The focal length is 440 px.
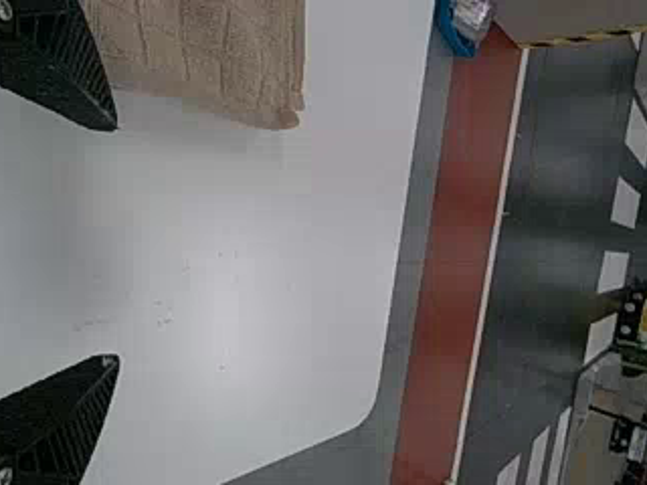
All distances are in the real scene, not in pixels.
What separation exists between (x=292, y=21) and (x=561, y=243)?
454.1 centimetres

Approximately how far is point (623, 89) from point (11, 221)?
644.5cm

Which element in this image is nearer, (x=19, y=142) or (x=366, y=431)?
(x=19, y=142)

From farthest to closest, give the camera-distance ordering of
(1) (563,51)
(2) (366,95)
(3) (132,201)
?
(1) (563,51) > (2) (366,95) > (3) (132,201)

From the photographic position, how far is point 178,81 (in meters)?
0.239

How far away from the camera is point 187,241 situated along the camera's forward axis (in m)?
0.298

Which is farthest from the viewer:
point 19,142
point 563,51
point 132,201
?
point 563,51

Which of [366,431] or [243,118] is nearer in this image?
[243,118]

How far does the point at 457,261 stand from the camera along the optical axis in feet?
8.544

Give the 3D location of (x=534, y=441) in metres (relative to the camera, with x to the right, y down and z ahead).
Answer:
(2.163, 2.053, 4.655)

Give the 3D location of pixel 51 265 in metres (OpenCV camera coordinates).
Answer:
(-0.153, 0.013, 0.235)

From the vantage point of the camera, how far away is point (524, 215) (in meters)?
3.353

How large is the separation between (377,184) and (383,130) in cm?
5.4

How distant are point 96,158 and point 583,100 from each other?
4.706m

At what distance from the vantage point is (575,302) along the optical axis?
507.7 centimetres

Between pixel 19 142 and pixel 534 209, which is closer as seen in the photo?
pixel 19 142

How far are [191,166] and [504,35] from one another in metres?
2.809

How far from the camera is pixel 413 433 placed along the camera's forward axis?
99.28 inches

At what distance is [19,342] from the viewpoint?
0.748 ft

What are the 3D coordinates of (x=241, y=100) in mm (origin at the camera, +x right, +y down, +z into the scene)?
(-53, -91, 276)

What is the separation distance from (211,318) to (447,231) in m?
2.247

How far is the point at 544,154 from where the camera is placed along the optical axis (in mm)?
3506

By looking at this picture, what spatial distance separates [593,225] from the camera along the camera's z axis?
5164mm
